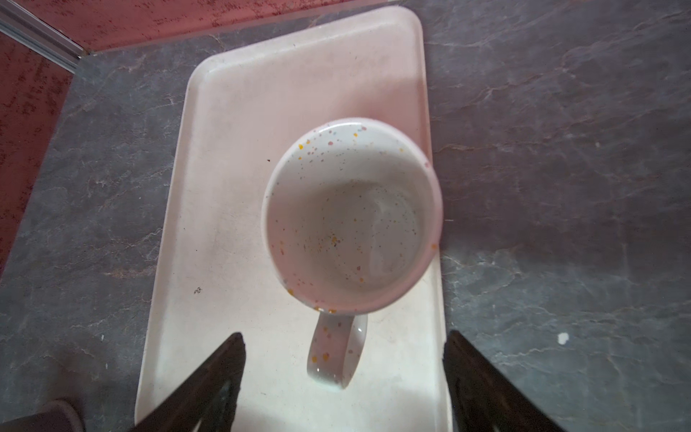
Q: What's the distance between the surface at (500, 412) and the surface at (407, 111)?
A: I get 203 millimeters.
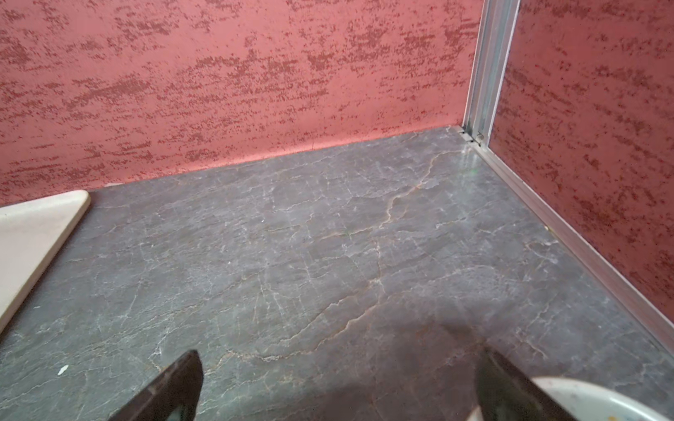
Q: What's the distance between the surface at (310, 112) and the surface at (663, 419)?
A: I get 433 millimeters.
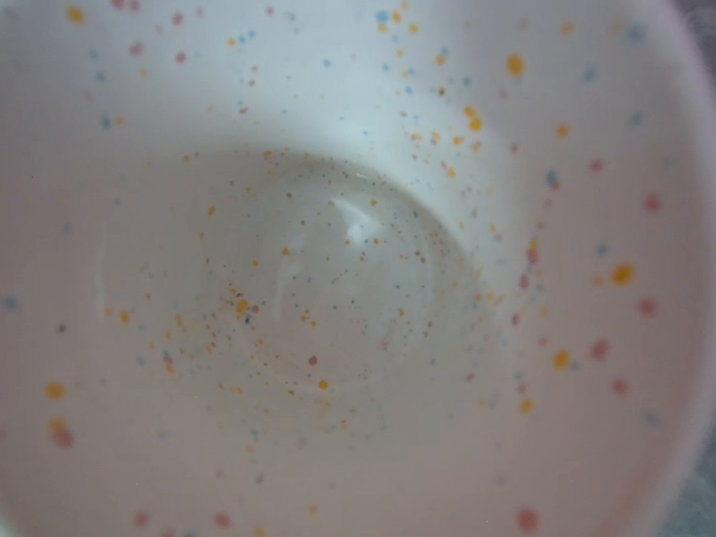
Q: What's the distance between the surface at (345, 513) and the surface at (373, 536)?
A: I get 6 millimeters.
